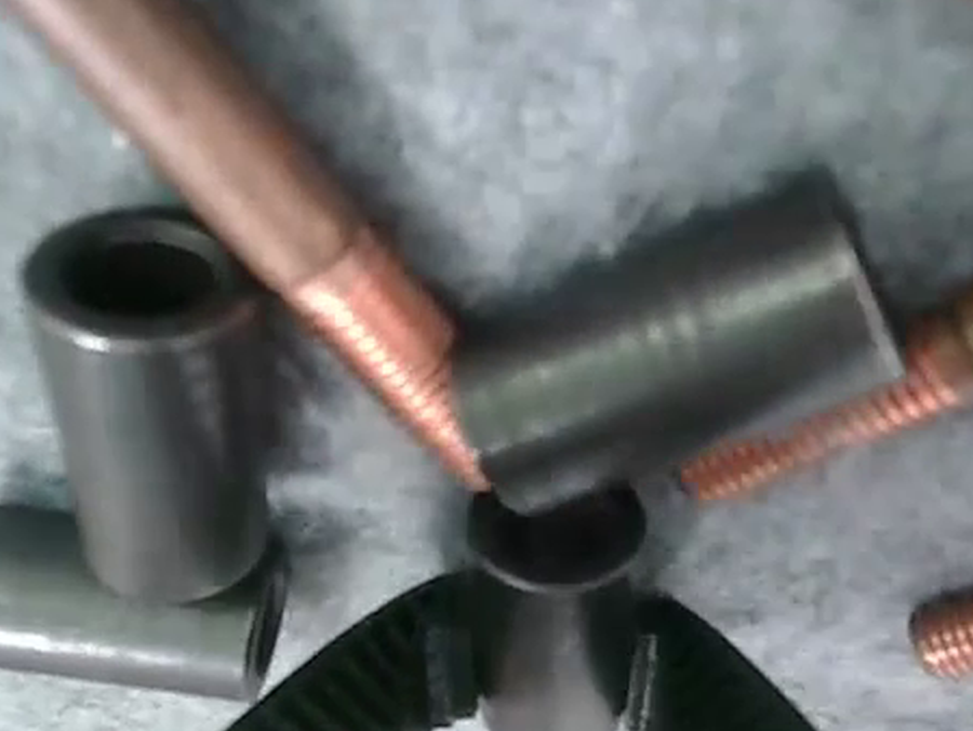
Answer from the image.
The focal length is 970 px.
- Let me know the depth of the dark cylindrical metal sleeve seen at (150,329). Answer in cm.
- Depth: 8.6 centimeters.
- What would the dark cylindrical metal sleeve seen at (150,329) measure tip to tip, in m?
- I make the dark cylindrical metal sleeve seen at (150,329) about 0.042 meters.
